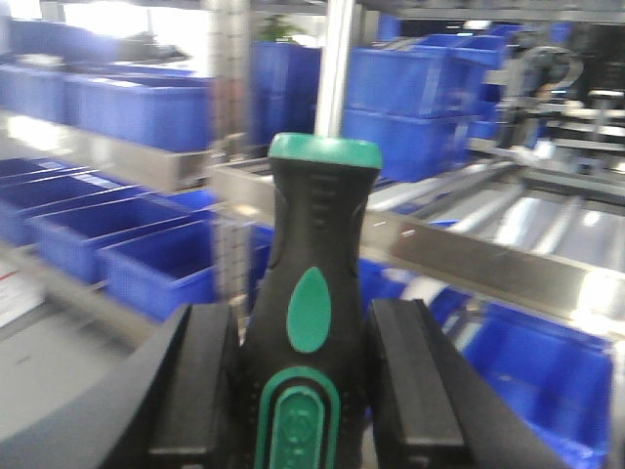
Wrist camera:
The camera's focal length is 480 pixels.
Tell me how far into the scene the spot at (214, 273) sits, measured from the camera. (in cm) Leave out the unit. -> 144.0
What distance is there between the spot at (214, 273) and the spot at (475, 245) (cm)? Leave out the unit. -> 87.0
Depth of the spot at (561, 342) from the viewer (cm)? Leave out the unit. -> 129.1
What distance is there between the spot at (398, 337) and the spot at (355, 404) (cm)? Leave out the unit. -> 1.8
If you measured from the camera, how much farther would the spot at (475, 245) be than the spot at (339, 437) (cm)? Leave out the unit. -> 66.6
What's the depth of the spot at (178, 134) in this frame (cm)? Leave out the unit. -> 123.2
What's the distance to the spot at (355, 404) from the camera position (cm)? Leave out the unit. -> 10.3
